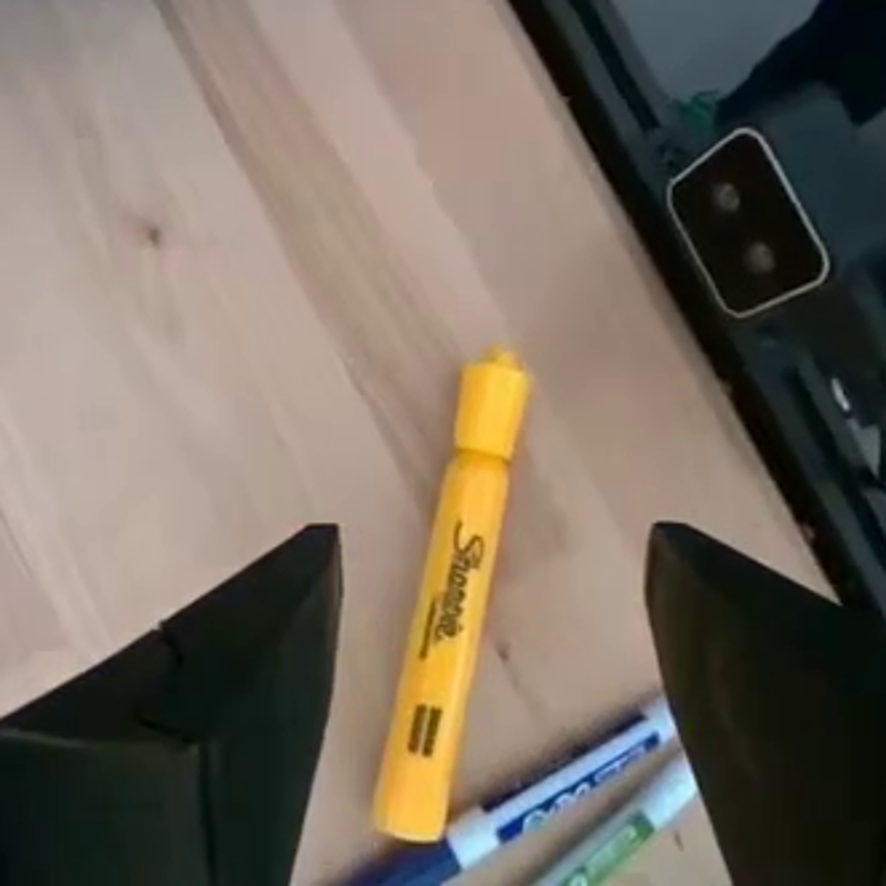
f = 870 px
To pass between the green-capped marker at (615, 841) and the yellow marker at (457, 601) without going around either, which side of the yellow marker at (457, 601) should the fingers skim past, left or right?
Right
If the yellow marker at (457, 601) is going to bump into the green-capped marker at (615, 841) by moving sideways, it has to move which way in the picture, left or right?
Right
